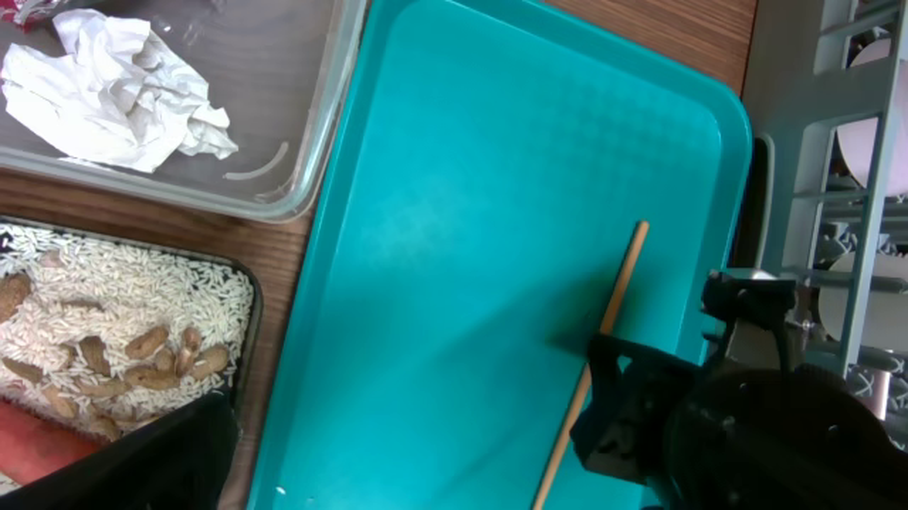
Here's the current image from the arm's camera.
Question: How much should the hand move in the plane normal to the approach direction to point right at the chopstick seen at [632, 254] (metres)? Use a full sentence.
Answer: It's 0.132 m to the right and 0.078 m down in the gripper's frame.

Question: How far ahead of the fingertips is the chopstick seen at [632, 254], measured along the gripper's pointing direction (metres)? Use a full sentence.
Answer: The remaining forward travel before the fingers are even with the chopstick seen at [632, 254] is 0.239 m.

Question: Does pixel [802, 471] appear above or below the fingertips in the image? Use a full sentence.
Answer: Pixel [802, 471] appears below the fingertips in the image.

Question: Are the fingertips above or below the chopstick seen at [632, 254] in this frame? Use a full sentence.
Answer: In the frame, the fingertips are below the chopstick seen at [632, 254].

